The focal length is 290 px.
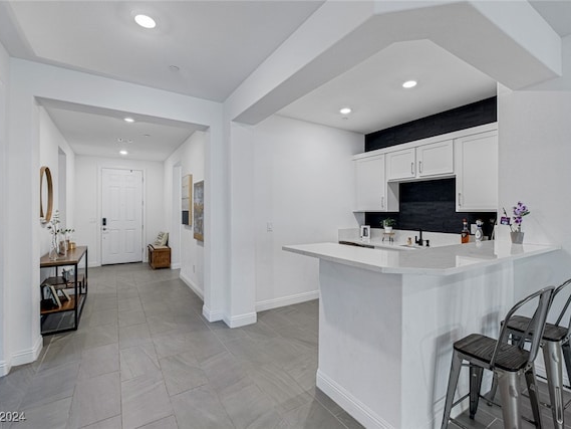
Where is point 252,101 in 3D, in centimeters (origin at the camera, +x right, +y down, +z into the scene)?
(-31, -106, 277)

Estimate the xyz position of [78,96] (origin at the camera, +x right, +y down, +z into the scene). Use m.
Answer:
(-1.91, -1.08, 2.73)

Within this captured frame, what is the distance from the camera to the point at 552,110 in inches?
85.3

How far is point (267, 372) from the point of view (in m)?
2.39

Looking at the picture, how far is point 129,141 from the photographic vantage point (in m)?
5.30

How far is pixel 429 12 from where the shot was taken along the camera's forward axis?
143 cm

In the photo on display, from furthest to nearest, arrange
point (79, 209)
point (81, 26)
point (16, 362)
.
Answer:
point (79, 209) → point (16, 362) → point (81, 26)

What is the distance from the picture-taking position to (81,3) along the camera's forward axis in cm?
184

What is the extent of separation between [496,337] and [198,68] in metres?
3.27

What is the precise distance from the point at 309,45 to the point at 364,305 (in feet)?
5.69

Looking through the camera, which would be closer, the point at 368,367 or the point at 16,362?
the point at 368,367

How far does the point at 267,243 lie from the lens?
3.91 meters

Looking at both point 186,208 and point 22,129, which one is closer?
point 22,129

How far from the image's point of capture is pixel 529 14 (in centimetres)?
177

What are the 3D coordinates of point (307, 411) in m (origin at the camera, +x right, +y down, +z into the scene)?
(0.15, 1.29, 1.91)

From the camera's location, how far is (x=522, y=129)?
7.67 ft

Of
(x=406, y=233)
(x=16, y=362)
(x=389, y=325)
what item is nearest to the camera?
(x=389, y=325)

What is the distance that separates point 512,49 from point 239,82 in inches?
87.6

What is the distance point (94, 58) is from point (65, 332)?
2.77m

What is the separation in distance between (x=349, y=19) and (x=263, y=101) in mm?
1220

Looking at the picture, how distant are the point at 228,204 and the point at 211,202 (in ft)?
0.73

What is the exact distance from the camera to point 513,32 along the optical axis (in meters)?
1.65

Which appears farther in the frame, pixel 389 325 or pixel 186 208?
pixel 186 208
